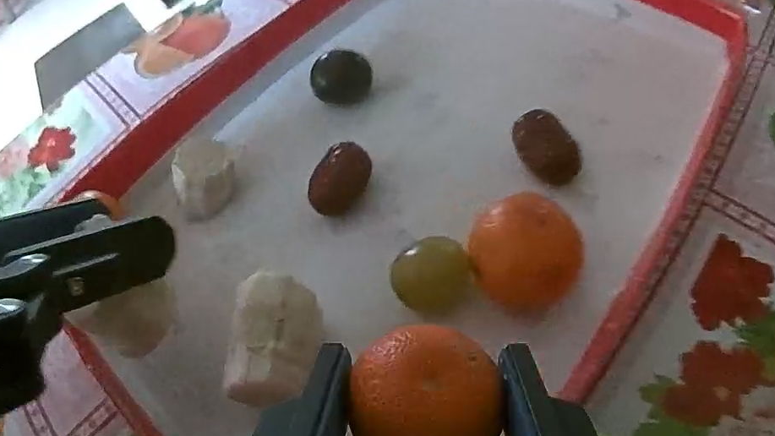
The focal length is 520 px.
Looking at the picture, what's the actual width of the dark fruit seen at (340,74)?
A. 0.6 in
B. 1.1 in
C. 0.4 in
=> B.
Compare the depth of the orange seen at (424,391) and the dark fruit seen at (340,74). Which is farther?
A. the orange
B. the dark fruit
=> B.
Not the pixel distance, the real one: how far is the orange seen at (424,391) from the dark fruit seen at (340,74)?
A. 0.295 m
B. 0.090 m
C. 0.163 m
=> C.
